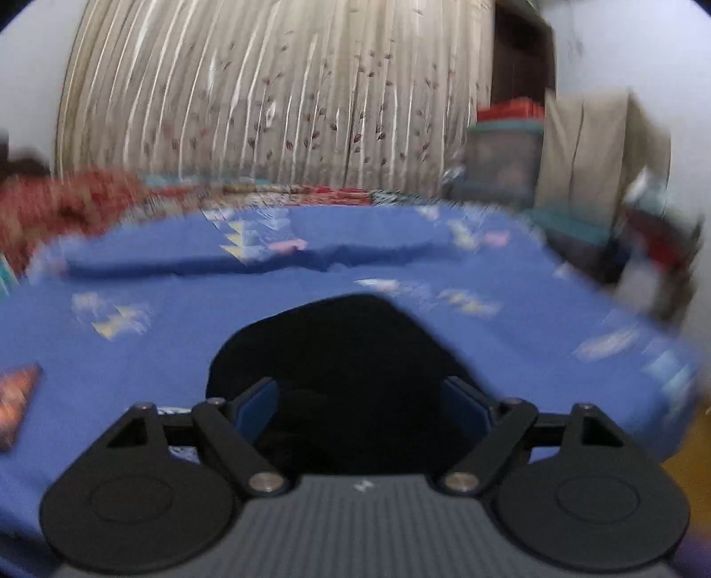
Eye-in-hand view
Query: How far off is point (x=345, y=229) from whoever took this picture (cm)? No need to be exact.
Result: 75cm
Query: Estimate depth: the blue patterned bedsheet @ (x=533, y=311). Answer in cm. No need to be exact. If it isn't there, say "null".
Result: 52cm
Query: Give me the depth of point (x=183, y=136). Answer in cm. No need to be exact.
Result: 111cm
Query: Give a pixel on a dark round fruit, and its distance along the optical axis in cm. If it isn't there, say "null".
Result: null
